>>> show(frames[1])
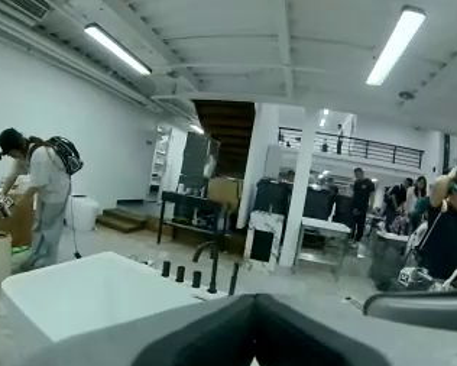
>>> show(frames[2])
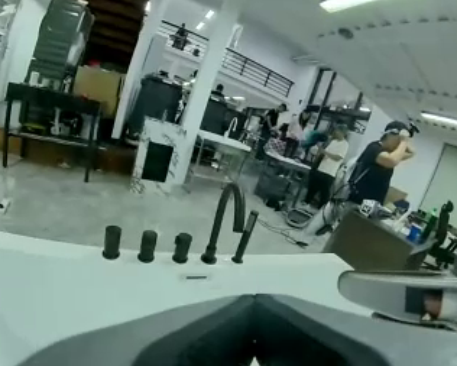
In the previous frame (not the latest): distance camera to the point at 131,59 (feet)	8.3
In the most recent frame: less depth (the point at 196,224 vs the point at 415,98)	point at 196,224
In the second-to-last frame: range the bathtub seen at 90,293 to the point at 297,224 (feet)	8.9
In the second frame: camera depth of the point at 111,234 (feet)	1.8
